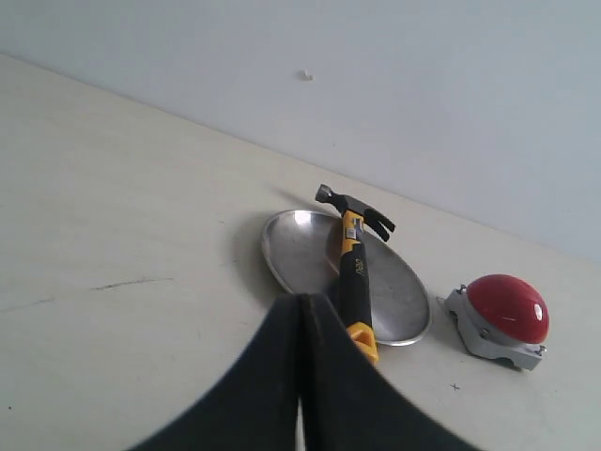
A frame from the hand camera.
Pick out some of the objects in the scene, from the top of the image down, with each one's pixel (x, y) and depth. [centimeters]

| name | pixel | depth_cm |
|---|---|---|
| silver metal bowl | [301, 249] | 50.2 |
| red push button | [508, 303] | 48.2 |
| black and orange hammer | [353, 305] | 39.5 |

